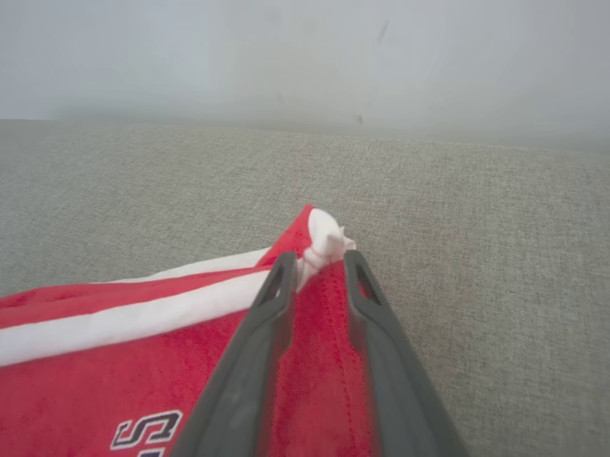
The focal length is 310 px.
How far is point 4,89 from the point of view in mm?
520

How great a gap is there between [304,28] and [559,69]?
220mm

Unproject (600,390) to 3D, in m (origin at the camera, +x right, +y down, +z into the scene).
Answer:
(0.092, 0.050, 0.084)

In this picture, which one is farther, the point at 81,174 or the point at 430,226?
the point at 81,174

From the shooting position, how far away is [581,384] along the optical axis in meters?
0.086

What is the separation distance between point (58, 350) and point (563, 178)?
23.1 centimetres

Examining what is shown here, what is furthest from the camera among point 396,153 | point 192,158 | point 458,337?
point 192,158

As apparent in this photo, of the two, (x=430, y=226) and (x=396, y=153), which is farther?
(x=396, y=153)

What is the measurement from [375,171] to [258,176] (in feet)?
0.217

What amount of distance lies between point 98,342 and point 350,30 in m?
0.296

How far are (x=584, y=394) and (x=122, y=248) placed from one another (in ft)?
0.666

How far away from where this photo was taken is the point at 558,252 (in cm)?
11.5

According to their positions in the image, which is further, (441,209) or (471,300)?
(441,209)

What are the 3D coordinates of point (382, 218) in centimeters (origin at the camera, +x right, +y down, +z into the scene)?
(3.6, -0.5, 14.6)

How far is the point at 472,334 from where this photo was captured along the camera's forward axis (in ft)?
0.340

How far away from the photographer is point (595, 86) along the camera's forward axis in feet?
0.787

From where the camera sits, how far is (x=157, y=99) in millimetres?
436

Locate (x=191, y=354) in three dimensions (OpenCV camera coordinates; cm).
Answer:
(-4.4, 4.9, 12.1)

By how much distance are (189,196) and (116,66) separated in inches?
13.21

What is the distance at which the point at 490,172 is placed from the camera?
15.0cm

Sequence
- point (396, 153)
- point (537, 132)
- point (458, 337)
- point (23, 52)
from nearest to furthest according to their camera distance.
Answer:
point (458, 337), point (396, 153), point (537, 132), point (23, 52)

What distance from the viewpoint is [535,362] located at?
9.3 cm

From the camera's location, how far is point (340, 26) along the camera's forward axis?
11.22 inches
